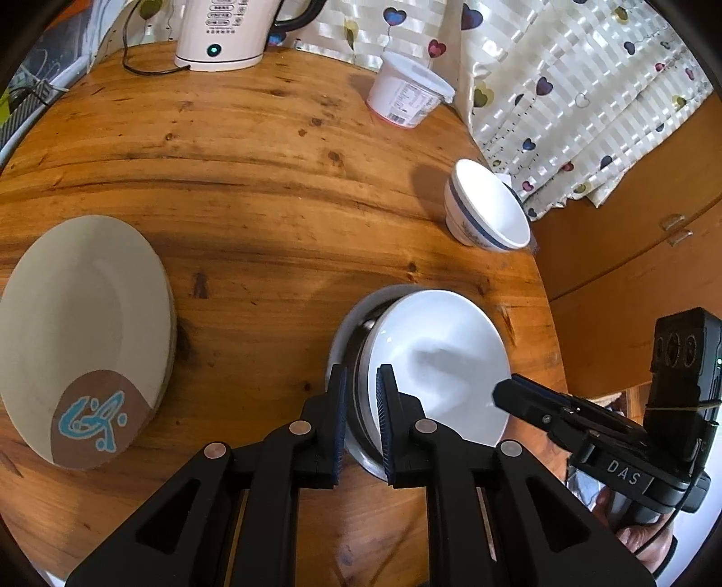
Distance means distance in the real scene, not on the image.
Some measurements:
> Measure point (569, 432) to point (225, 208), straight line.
~26.9 cm
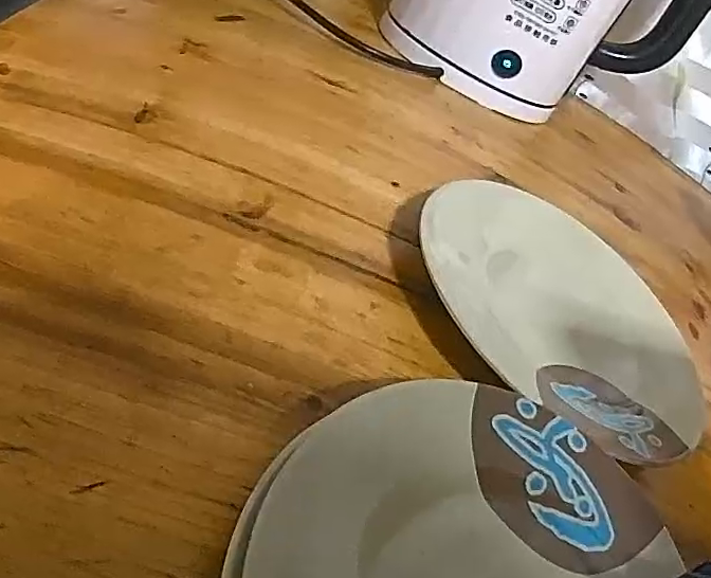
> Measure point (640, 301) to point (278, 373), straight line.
~19.9 cm
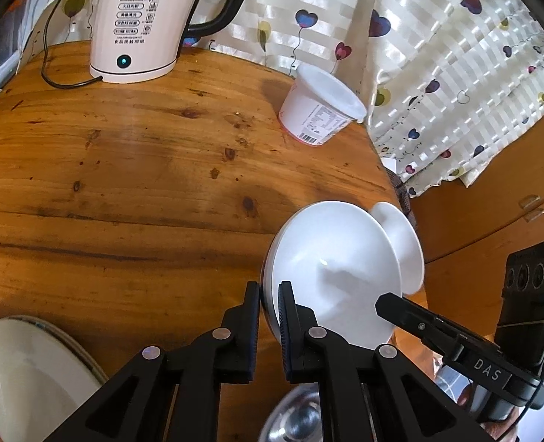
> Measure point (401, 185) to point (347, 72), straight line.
~43.7 cm
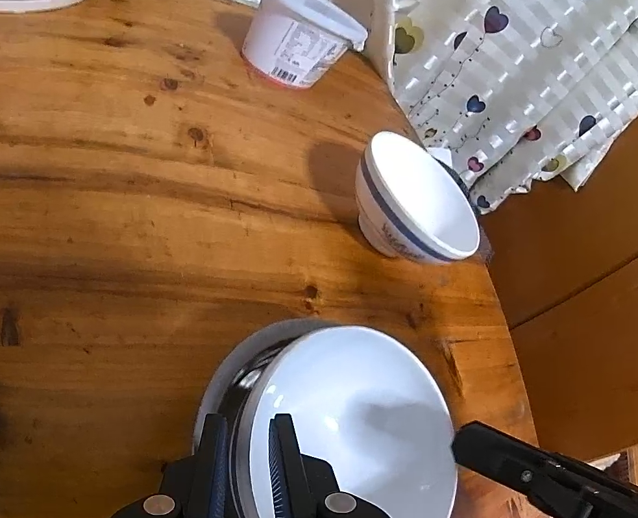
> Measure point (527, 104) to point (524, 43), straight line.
~14.8 cm
